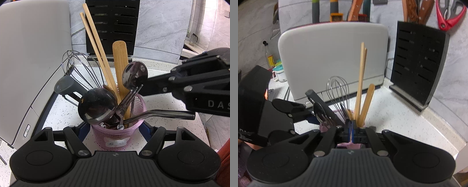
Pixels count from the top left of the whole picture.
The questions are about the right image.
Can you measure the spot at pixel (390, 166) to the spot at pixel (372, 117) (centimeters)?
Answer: Best guess: 30.0 centimeters.
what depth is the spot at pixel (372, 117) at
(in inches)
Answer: Estimated at 13.2 inches.
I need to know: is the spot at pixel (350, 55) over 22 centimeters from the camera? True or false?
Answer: True
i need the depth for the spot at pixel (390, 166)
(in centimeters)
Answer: About 4.2 centimeters.
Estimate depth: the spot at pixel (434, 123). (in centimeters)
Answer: Estimated at 27.4 centimeters.
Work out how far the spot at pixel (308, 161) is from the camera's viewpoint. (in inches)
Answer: The depth is 1.8 inches.
